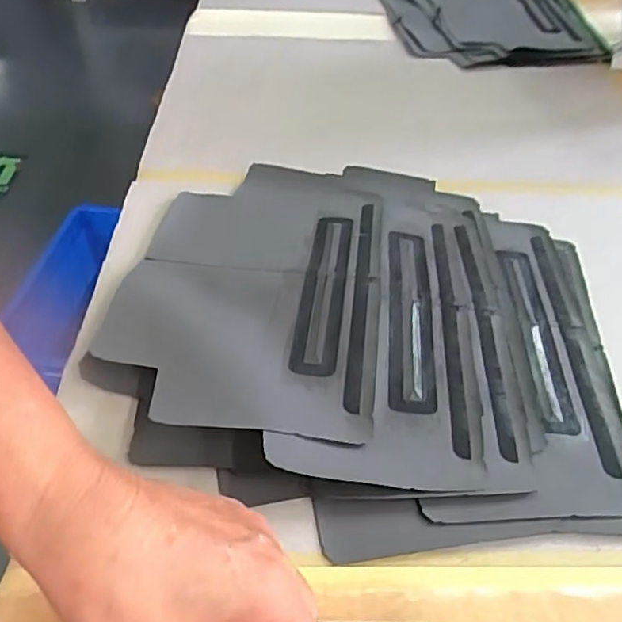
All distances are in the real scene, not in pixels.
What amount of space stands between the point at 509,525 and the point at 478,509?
1.6 centimetres

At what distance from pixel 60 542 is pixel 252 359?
0.611 feet

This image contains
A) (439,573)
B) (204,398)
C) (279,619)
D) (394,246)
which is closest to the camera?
(279,619)

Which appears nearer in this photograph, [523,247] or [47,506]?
[47,506]

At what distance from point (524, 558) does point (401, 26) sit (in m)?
0.701

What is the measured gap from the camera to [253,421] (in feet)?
1.017

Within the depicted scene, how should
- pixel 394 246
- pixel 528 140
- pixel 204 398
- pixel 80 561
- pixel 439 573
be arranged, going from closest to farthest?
pixel 80 561 < pixel 439 573 < pixel 204 398 < pixel 394 246 < pixel 528 140

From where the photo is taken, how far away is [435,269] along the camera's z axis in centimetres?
43.8

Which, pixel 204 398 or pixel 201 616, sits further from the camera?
pixel 204 398

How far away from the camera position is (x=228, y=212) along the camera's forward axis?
0.489 metres

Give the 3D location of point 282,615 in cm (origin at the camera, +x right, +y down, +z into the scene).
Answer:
(-1.0, 10.9, 20.9)

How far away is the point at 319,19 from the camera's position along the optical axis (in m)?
0.807

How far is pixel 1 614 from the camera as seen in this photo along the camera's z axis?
0.261 meters

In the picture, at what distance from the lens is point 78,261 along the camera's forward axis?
4.379 ft

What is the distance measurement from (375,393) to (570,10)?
73.4 cm

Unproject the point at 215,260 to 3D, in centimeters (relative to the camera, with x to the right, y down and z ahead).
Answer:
(-7.1, -3.7, 43.6)

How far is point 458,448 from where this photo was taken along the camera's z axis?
331 millimetres

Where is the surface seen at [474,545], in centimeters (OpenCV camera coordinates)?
(8.1, 11.7, 29.6)

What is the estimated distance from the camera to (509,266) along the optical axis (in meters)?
0.459

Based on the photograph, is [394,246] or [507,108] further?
[507,108]

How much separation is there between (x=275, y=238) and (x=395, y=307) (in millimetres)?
110

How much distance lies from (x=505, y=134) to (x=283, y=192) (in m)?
0.269

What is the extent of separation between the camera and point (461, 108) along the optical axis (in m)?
0.665
